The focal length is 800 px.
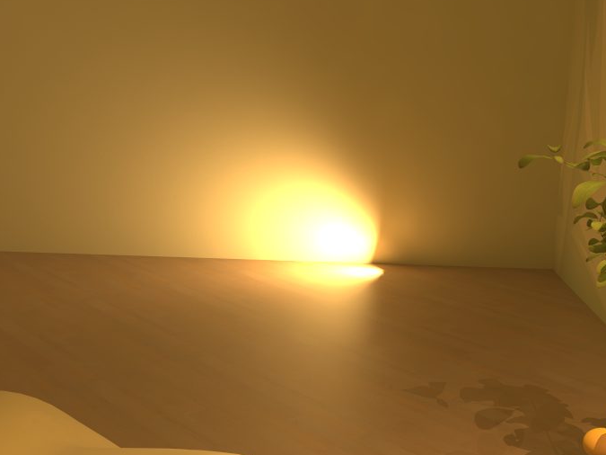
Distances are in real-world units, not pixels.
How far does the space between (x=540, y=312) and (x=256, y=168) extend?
59.4 inches

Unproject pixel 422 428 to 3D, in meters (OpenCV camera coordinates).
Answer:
(0.33, 0.55, 2.20)

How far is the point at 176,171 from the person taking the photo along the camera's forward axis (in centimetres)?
394

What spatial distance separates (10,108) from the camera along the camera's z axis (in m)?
3.92

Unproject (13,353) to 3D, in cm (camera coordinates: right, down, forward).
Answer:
(-98, 43, 268)

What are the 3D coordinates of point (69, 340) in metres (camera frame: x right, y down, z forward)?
(-0.83, 0.40, 2.82)

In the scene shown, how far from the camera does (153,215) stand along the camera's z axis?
3995 mm

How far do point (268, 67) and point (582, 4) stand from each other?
1441 mm

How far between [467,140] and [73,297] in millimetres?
1956

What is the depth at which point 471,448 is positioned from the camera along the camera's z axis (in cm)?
209

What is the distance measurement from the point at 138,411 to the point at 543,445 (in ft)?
3.66

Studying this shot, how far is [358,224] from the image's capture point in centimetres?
394

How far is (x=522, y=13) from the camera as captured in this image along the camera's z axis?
370cm

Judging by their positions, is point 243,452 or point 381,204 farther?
point 381,204

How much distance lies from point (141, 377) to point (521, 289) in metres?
1.84

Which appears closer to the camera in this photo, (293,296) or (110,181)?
(293,296)

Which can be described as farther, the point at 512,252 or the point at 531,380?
the point at 512,252

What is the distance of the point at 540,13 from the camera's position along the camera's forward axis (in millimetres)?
3694

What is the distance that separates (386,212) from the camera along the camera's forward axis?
12.9 ft

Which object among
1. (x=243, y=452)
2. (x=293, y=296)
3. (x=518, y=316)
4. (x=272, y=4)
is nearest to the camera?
(x=243, y=452)

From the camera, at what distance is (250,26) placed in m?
3.78

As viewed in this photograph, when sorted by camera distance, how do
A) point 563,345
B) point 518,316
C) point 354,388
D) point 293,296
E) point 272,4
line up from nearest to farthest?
1. point 354,388
2. point 563,345
3. point 518,316
4. point 293,296
5. point 272,4

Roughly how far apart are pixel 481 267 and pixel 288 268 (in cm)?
95
